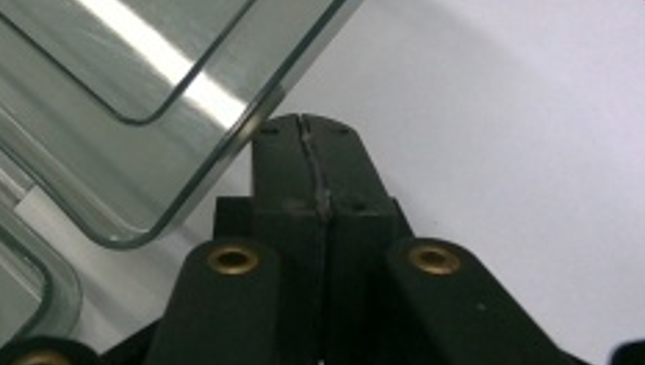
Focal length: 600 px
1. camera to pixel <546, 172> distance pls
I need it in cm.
It's roughly 14.3 centimeters from the lens.
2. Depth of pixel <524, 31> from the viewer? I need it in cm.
That's 15.5 centimeters.
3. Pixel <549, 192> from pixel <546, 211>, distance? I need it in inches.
About 0.2 inches apart.
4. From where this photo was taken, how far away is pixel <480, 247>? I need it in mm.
I'd say 133 millimeters.
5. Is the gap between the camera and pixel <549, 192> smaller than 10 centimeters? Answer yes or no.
No.
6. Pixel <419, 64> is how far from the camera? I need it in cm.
Roughly 14.6 centimeters.
